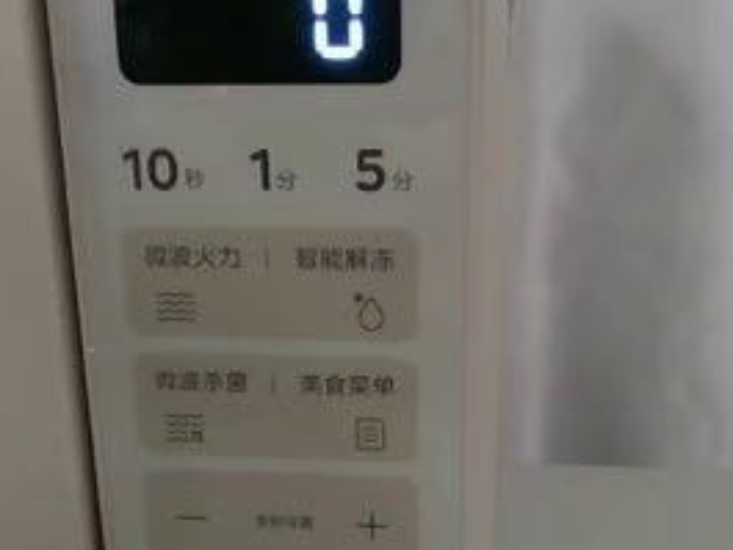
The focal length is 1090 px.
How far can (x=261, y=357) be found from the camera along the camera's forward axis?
0.220 meters

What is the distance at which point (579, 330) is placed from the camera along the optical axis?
1.928 feet

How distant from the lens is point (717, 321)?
0.572 m

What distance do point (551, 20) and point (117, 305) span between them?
1.235 ft

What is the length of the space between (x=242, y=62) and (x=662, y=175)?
39.3cm

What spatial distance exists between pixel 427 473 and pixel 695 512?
274 mm

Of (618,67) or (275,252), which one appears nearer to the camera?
(275,252)

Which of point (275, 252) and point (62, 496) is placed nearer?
point (275, 252)

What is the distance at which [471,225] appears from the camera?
0.688 ft

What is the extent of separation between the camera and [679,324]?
1.890ft

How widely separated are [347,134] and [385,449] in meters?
0.065

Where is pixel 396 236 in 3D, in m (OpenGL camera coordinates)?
(0.006, 0.007, -0.210)

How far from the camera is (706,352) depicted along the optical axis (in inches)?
22.73

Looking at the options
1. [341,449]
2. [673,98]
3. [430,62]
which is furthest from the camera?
[673,98]

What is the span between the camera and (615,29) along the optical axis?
539 millimetres

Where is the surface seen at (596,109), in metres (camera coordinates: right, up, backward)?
(0.115, 0.083, -0.552)

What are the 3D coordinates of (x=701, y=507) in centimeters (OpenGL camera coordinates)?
(14.4, -10.0, -46.6)

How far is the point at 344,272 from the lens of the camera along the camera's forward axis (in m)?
0.213

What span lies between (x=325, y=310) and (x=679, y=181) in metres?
0.381

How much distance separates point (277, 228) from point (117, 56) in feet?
0.143

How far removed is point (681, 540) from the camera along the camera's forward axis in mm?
438

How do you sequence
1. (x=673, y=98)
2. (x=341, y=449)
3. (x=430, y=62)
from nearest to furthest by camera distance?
(x=430, y=62)
(x=341, y=449)
(x=673, y=98)

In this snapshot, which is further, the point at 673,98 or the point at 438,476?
the point at 673,98
